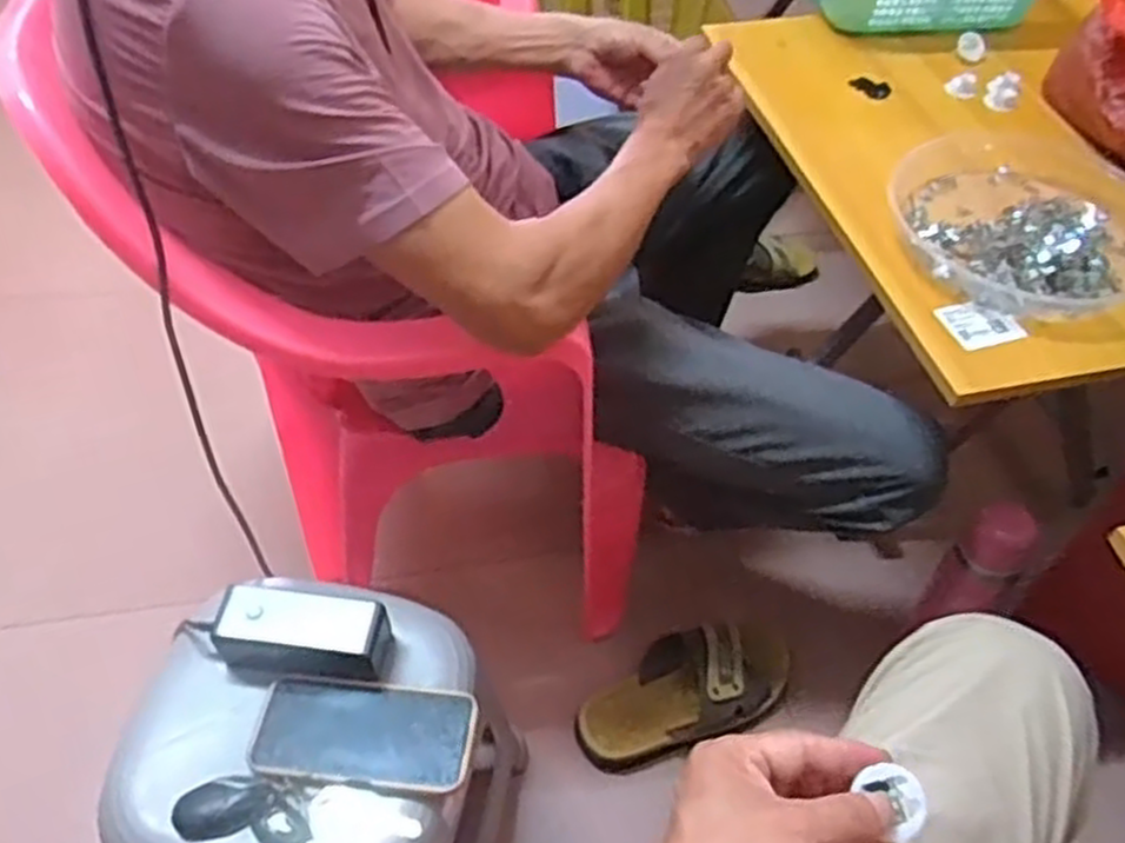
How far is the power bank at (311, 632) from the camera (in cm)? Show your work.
Opposite edges: (214, 621), (387, 641)
Actual span across the view: about 14.0 cm
Apparent span = sqrt((387 - 214)^2 + (641 - 621)^2) = 174 px
Focal length: about 930 px
Depth = focal length * actual span / apparent span = 930 * 14.0 / 174 = 74.8 cm
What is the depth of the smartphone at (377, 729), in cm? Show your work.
Opposite edges: (260, 723), (473, 745)
Actual span across the view: about 16.6 cm
Apparent span = sqrt((473 - 260)^2 + (745 - 723)^2) = 214 px
Depth = focal length * actual span / apparent span = 930 * 16.6 / 214 = 72.1 cm
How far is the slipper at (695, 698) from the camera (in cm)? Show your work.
Opposite edges: (574, 727), (788, 651)
Actual span across the view: about 25.1 cm
Apparent span = sqrt((788 - 574)^2 + (727 - 651)^2) = 227 px
Depth = focal length * actual span / apparent span = 930 * 25.1 / 227 = 102.8 cm
